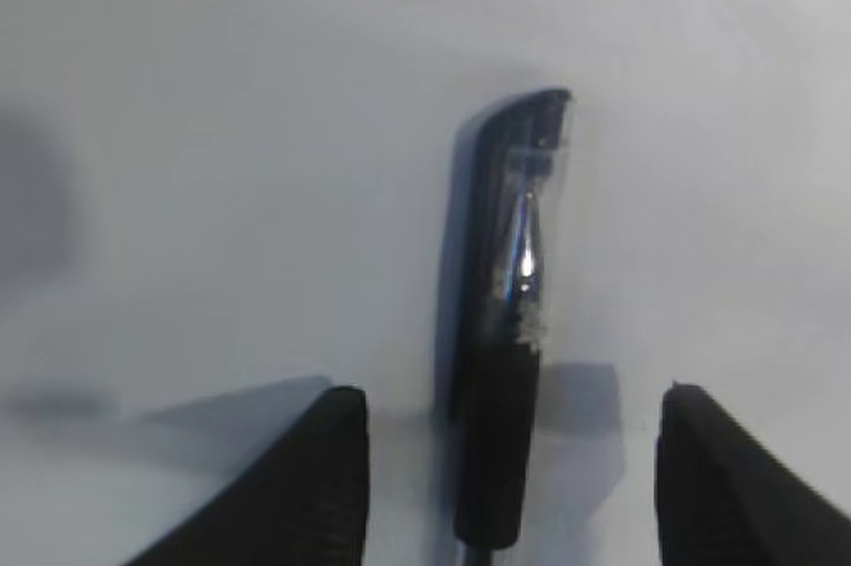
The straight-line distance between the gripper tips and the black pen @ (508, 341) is 1.6 cm.
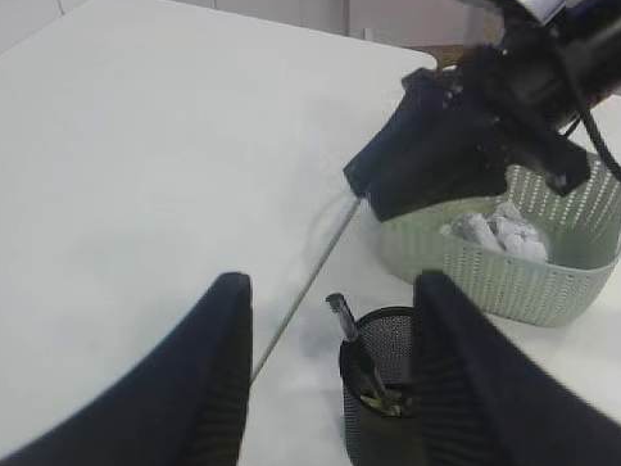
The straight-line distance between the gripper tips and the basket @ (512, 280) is 42.1 cm.
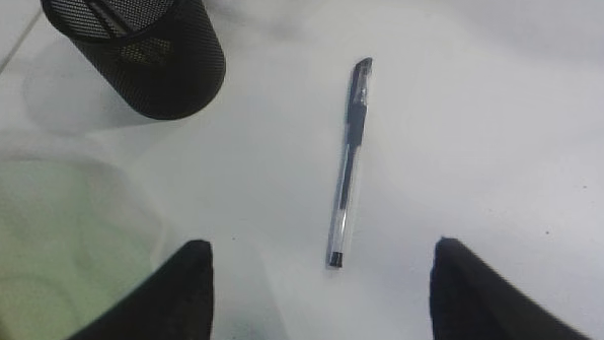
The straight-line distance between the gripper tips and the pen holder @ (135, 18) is 28.8 cm.
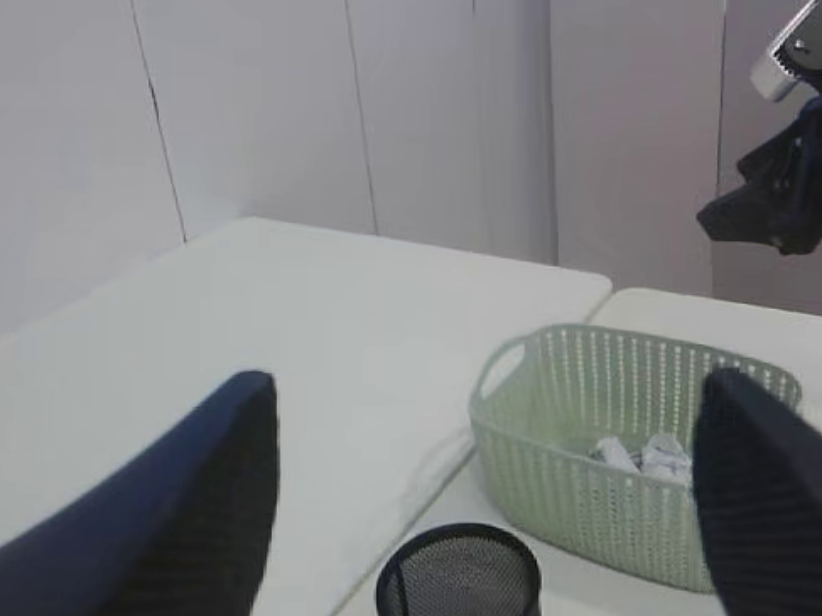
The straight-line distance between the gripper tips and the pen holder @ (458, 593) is 38.7 cm.
